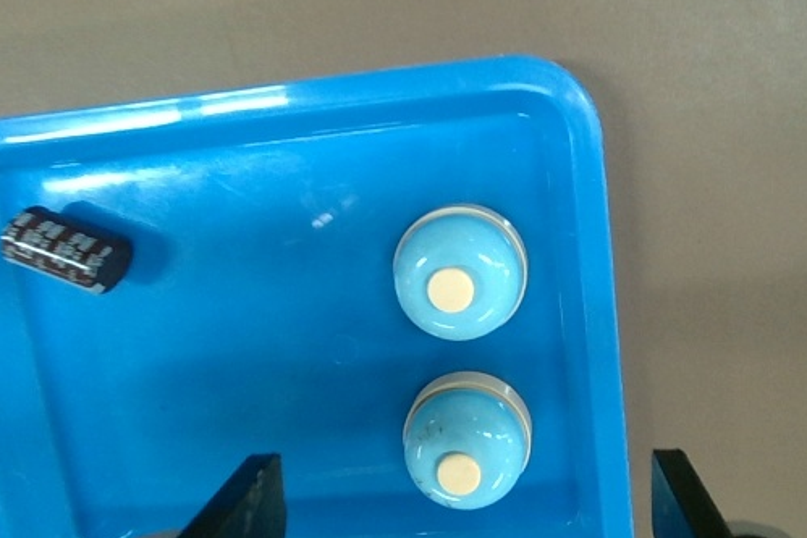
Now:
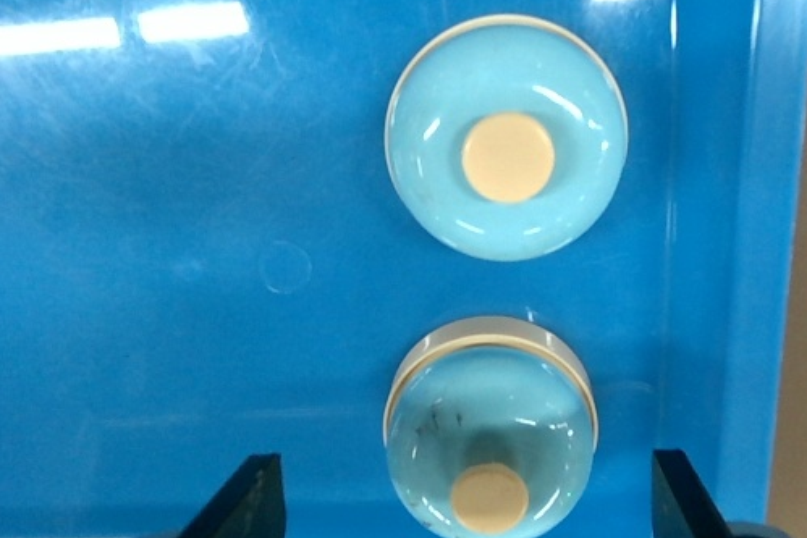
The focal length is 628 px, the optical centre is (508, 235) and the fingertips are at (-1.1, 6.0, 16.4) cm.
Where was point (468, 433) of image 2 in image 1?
[446, 438]
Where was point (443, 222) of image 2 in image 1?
[426, 322]
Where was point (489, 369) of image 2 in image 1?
[458, 402]
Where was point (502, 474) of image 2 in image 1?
[465, 461]
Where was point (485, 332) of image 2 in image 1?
[457, 380]
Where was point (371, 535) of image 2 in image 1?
[400, 513]
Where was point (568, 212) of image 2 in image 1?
[487, 314]
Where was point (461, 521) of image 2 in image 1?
[443, 488]
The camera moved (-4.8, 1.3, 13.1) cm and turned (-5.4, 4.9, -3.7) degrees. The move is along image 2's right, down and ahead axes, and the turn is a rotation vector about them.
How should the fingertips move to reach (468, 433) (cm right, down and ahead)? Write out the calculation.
In image 1: (446, 438)
Lens distortion: small
Without the rotation = (446, 438) rotated by (5.4, -4.9, 3.7) degrees = (382, 371)
Shift in x = 382 − 468 = -86 px
Pixels from centre = 382 − 508 = -126 px
Depth = (focal length × move right − pixels from centre × move ahead) / shift = (628 × (-4.8) − (-126) × 13.1) / (-86) = (-3014.4 − (-1650.6)) / (-86) = -1363.8 / (-86) = 15.9 cm
Right of the camera = (x − centre x) × depth / focal length = (468 − 508) × 15.9 / 628 = -1.0 cm
Down from the camera = (y − centre y) × depth / focal length = (433 − 235) × 15.9 / 628 = 5.0 cm
Offset = (right, down, depth) − fingertips = (-1.0, 5.0, 15.9) − (-1.1, 6.0, 16.4) = (0.1, -1.0, -0.5) cm
Would the fingertips close on that exact spot? maybe
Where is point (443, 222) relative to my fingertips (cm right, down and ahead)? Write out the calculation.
In image 1: (426, 322)
Lens distortion: small
Without the rotation = (426, 322) rotated by (5.4, -4.9, 3.7) degrees = (368, 256)
Shift in x = 368 − 443 = -75 px
Pixels from centre = 368 − 508 = -140 px
Depth = (focal length × move right − pixels from centre × move ahead) / shift = (628 × (-4.8) − (-140) × 13.1) / (-75) = (-3014.4 − (-1834)) / (-75) = -1180.4 / (-75) = 15.7 cm
Right of the camera = (x − centre x) × depth / focal length = (443 − 508) × 15.7 / 628 = -1.6 cm
Down from the camera = (y − centre y) × depth / focal length = (222 − 235) × 15.7 / 628 = -0.3 cm
Offset = (right, down, depth) − fingertips = (-1.6, -0.3, 15.7) − (-1.1, 6.0, 16.4) = (-0.5, -6.3, -0.7) cm
Would the fingertips close on that exact spot? no
